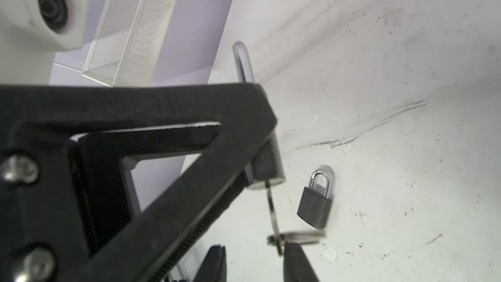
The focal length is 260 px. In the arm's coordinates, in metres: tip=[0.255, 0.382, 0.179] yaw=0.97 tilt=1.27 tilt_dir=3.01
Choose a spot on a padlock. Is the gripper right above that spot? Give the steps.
Padlock: pixel (315, 204)
Spot straight below the gripper: (448, 264)
Gap right in the picture: about -0.094 m
Gap up in the picture: about 0.052 m
Picture right, in the arm's axes = (cos(yaw), sin(yaw)) = (cos(0.97), sin(0.97)) = (0.565, 0.825)
Picture up, in the arm's axes = (-sin(yaw), cos(yaw)) = (-0.825, 0.565)
Move = gap right * picture right + gap up * picture up = -0.094 * (0.565, 0.825) + 0.052 * (-0.825, 0.565) = (-0.096, -0.048) m
New position = tip + move = (0.255, 0.382) + (-0.096, -0.048) = (0.159, 0.334) m
Length of the move = sqrt((-0.096)^2 + (-0.048)^2) = 0.107 m
Lined up (within 0.02 m)? 0.107 >= 0.02, so no
